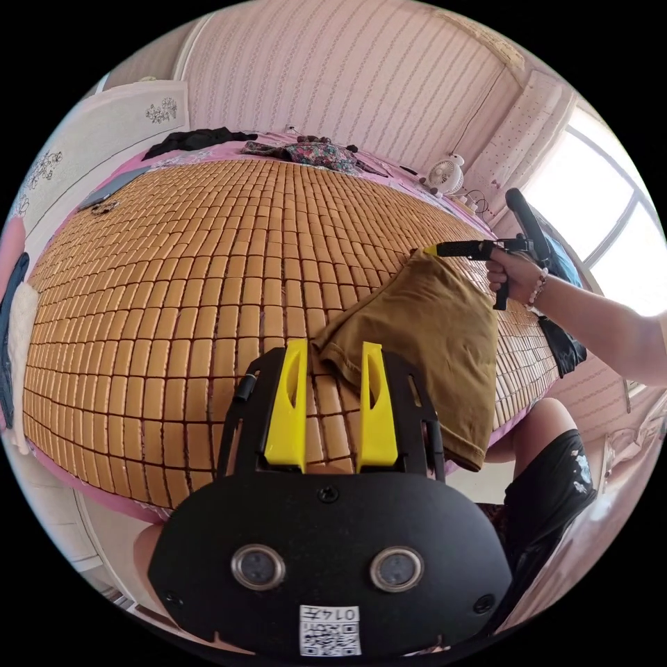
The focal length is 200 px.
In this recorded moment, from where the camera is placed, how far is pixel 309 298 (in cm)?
22.6

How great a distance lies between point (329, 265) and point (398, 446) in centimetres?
24.8

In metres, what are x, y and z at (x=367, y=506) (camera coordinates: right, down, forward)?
(0.008, 0.046, 0.042)

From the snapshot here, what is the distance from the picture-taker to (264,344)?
18.2cm

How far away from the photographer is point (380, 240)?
35.5cm

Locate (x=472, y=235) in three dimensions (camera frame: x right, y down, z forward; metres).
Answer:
(0.623, -0.476, 0.691)

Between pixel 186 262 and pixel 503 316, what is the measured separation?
25.64 inches

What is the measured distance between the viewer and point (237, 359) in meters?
0.170

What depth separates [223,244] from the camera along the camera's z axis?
232 millimetres

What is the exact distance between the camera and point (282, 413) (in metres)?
0.075

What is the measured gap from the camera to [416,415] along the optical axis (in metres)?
0.075

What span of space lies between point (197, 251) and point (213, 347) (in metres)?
0.157

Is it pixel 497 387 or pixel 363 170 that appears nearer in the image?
pixel 497 387

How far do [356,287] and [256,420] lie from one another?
0.729 ft

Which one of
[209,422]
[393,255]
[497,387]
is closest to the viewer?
[209,422]

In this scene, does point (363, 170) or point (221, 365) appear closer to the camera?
point (221, 365)

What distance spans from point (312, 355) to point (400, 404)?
127mm

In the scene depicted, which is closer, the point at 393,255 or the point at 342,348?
the point at 342,348

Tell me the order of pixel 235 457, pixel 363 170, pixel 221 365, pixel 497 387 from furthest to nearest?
pixel 363 170
pixel 497 387
pixel 221 365
pixel 235 457

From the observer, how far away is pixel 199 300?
185mm

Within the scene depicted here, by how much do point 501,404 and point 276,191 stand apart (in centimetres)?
60.5

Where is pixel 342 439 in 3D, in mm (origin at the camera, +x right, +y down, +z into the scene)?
(6, 90, 162)

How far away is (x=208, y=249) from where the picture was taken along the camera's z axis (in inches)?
8.63
